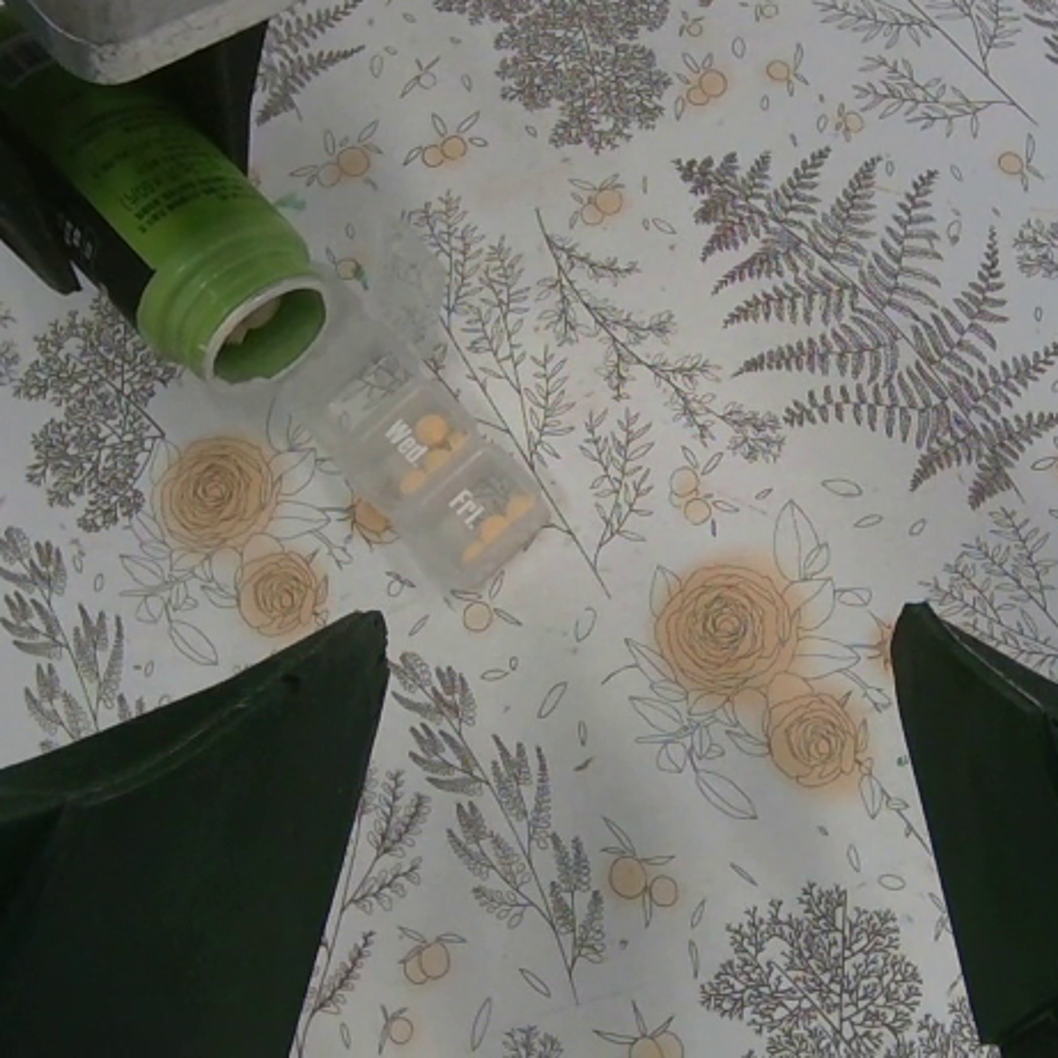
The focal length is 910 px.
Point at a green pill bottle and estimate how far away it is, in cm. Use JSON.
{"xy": [166, 221], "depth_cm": 21.8}
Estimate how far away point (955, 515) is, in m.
0.28
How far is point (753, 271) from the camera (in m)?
0.30
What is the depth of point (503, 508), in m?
0.28
